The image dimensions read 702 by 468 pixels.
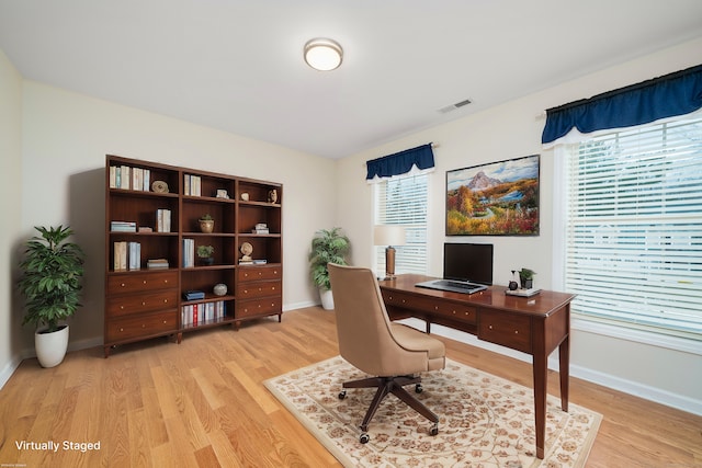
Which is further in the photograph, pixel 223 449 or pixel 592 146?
pixel 592 146

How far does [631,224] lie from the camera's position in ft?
7.21

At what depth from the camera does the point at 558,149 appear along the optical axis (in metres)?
2.52

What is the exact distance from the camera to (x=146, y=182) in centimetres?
294

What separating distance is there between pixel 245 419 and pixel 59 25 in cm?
298

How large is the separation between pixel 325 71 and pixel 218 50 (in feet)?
2.78

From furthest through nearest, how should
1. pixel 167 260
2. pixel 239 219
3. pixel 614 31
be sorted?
pixel 239 219
pixel 167 260
pixel 614 31

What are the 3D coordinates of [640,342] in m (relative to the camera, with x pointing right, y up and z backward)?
(2.25, -0.84, -2.12)

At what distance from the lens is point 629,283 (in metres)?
2.21

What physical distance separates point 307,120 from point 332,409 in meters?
3.05

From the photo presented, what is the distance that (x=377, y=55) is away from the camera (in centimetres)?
218

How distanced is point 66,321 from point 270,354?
210cm

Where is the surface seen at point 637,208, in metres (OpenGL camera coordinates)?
(2.28, 0.20, -2.17)

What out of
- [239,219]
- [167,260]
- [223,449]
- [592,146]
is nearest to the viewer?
[223,449]

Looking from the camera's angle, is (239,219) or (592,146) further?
(239,219)

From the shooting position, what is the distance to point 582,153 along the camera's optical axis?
8.01 ft

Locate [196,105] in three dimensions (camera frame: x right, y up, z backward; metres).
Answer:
(-1.72, 1.44, -3.05)

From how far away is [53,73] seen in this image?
2482 millimetres

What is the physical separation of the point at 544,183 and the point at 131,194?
4.28 meters

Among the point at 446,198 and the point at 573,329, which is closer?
the point at 573,329

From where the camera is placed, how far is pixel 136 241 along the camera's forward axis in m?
3.12

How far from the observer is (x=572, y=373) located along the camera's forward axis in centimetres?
244

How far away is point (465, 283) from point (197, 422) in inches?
87.9
